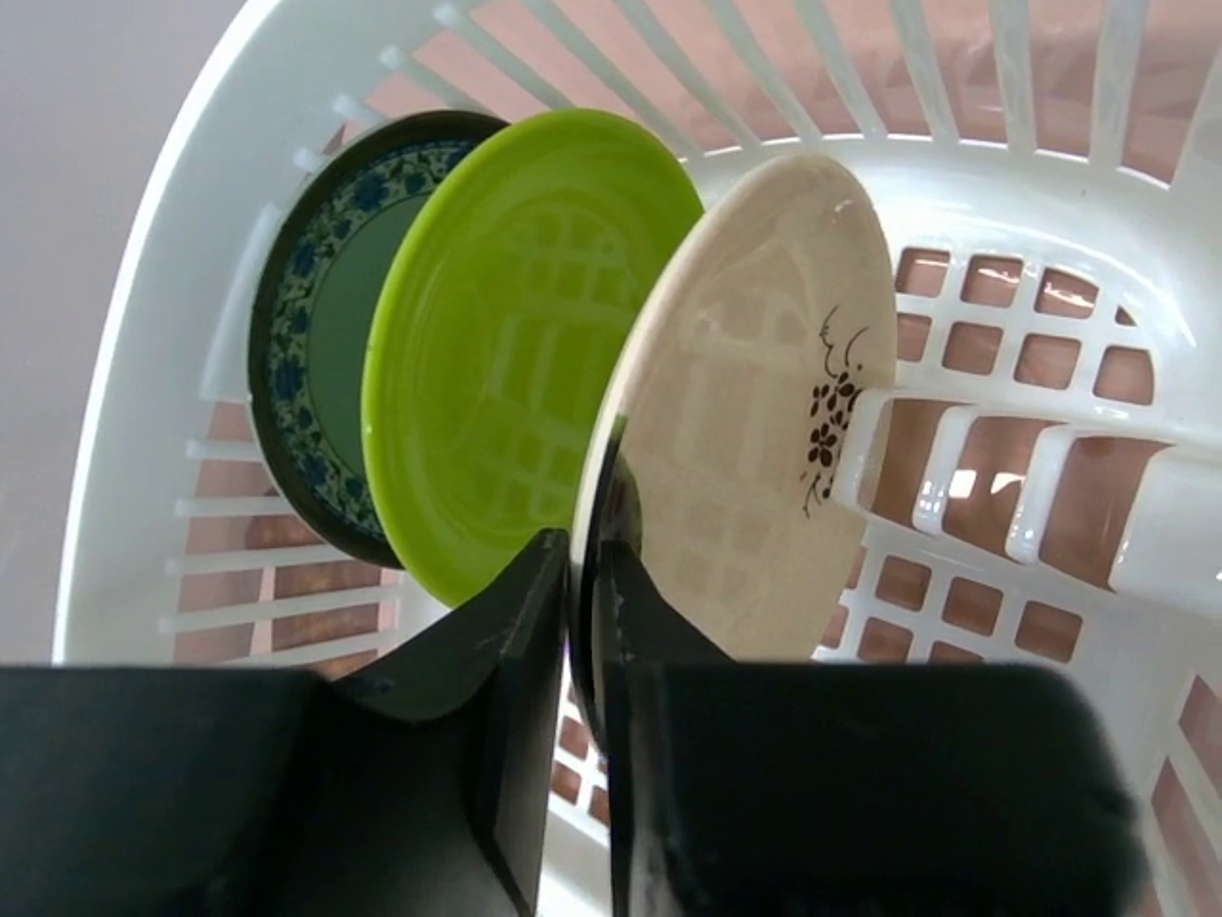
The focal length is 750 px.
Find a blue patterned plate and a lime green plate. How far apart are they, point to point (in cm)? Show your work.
Blue patterned plate: pixel (337, 243), depth ~ 22.1 cm
Lime green plate: pixel (527, 266), depth ~ 20.1 cm
Difference across the image ~ 6.0 cm
Depth difference = 22.1 - 20.1 = 2.0 cm
Straight-line distance = sqrt(difference across the image**2 + depth difference**2) = sqrt(6.0**2 + 2.0**2) = 6.3 cm
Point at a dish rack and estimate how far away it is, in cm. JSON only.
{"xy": [1033, 142], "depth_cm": 20.5}
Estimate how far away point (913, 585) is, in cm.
24.8
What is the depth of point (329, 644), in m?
0.323
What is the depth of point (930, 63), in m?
0.187
